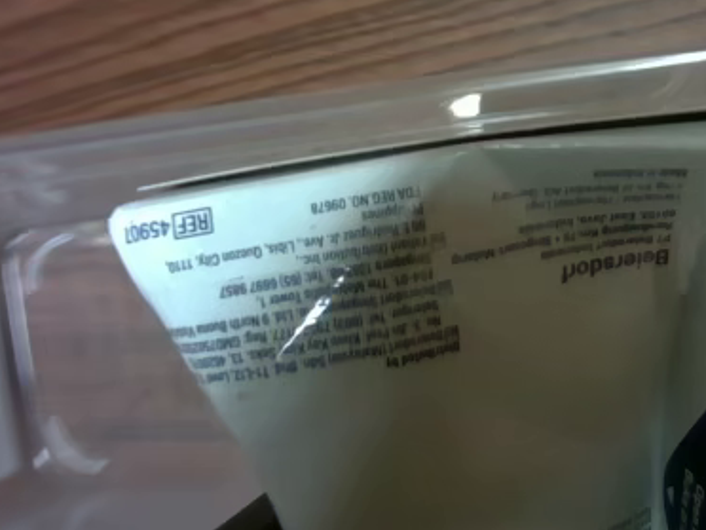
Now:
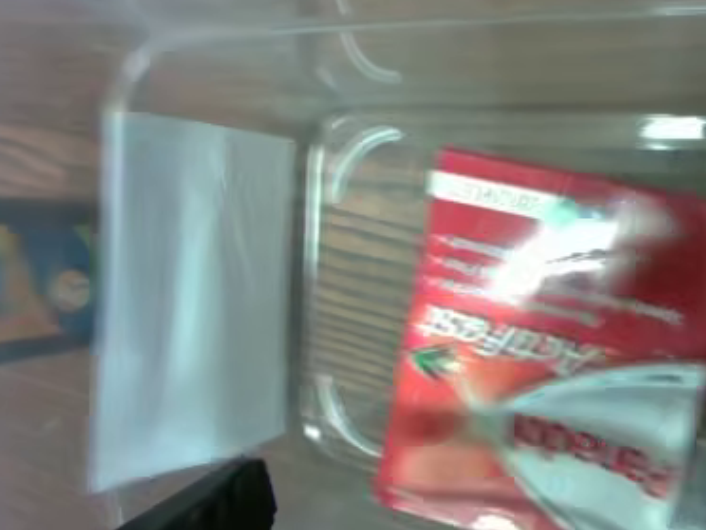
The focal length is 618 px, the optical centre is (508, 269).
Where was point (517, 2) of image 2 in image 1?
[123, 142]
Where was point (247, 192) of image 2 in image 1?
out of view
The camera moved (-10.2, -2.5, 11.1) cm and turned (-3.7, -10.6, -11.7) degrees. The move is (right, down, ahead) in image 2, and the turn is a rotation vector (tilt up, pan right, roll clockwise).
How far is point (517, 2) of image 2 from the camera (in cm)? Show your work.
Match in image 1: (123, 142)
Lens distortion: small
With the camera's turn undone = (123, 142) rotated by (3.7, 10.6, 11.7) degrees = (295, 53)
Disparity in x = 295 − 517 = -222 px
Pixels from centre = 295 − 508 = -213 px
Depth = (focal length × move right − pixels from centre × move ahead) ÷ disparity = (618 × (-10.2) − (-213) × 11.1) ÷ (-222) = (-6303.6 − (-2364.3)) ÷ (-222) = -3939.3 ÷ (-222) = 17.7 cm
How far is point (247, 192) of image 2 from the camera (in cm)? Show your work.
Match in image 1: out of view, so can't triangulate
Depth ≈ 20.5 cm
